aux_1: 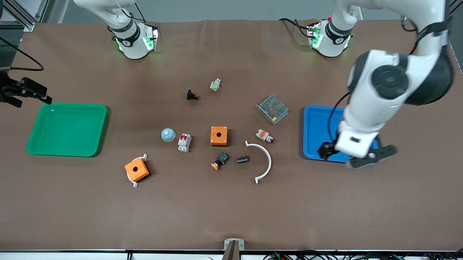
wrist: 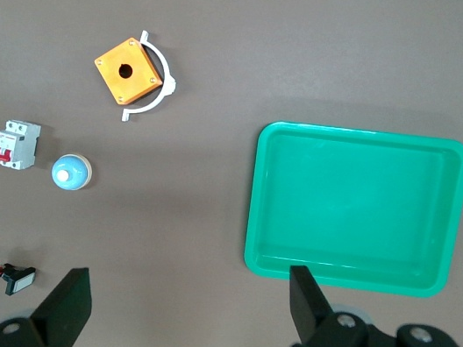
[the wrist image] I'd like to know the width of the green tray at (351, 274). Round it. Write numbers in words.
thirteen inches
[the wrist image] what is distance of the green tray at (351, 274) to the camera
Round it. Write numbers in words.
twenty-two inches
